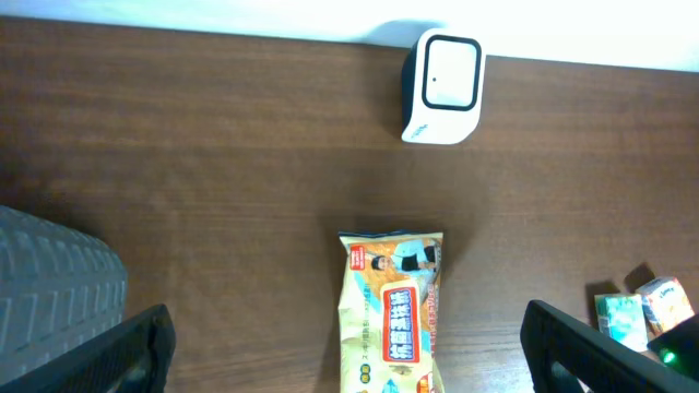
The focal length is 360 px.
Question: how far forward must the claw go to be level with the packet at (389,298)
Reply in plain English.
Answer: The remaining forward travel before the fingers are even with the packet at (389,298) is 25.0 cm.

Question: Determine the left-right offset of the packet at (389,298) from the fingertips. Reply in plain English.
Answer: Lining my fingers up with the packet at (389,298) takes a sideways move of 4.4 cm to the right.

